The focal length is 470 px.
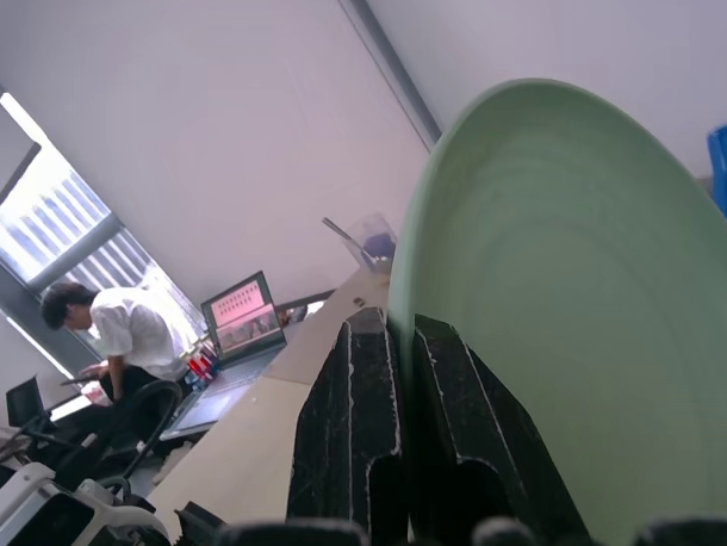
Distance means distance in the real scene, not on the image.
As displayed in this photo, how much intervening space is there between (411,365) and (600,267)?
0.114m

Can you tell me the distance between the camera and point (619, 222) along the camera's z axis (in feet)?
0.571

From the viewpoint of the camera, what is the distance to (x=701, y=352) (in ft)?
0.572

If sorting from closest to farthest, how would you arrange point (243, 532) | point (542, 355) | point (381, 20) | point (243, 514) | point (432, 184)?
1. point (243, 532)
2. point (432, 184)
3. point (542, 355)
4. point (243, 514)
5. point (381, 20)

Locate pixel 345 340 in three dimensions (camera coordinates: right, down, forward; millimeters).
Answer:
(-3, 11, 79)

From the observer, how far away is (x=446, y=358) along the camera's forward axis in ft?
0.247

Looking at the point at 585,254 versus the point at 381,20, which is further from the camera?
the point at 381,20

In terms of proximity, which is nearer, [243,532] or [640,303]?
[243,532]

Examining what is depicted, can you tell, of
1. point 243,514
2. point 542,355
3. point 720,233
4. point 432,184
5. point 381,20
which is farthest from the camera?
point 381,20

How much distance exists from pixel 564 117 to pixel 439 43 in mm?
794

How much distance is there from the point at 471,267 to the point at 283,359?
29.76 inches

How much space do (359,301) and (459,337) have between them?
0.793m

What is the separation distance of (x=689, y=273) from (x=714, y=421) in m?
0.055

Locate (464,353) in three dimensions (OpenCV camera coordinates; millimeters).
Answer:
(16, 13, 76)

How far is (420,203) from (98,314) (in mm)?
2129

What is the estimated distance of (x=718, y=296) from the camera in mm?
183

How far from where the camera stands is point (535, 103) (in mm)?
151

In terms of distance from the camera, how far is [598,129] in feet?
0.553

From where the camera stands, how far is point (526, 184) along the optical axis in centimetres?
15.2

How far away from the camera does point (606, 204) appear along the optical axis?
0.172 m

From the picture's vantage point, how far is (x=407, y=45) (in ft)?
2.978

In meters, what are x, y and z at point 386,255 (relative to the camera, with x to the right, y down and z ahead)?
(0.041, -0.030, 0.851)

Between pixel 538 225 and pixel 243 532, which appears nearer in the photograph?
pixel 243 532
